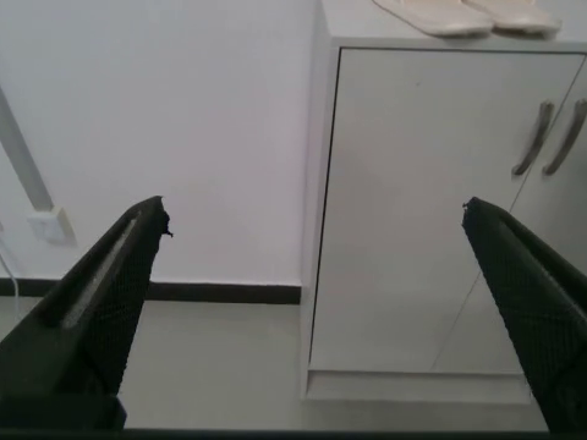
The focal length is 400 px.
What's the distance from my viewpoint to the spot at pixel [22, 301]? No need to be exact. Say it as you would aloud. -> Eighty-six centimetres
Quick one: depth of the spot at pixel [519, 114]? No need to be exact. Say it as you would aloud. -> Thirty-eight centimetres
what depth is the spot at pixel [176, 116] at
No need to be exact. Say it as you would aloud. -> Sixty-three centimetres
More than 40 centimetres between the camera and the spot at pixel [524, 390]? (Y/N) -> Y
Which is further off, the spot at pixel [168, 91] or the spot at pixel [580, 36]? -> The spot at pixel [168, 91]
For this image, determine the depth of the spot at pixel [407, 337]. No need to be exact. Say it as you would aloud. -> Sixty-two centimetres
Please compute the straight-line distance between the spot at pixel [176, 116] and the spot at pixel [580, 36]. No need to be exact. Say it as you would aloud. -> Fifty-one centimetres
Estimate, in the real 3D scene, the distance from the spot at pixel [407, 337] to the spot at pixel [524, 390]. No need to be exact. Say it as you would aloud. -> Thirty-five centimetres
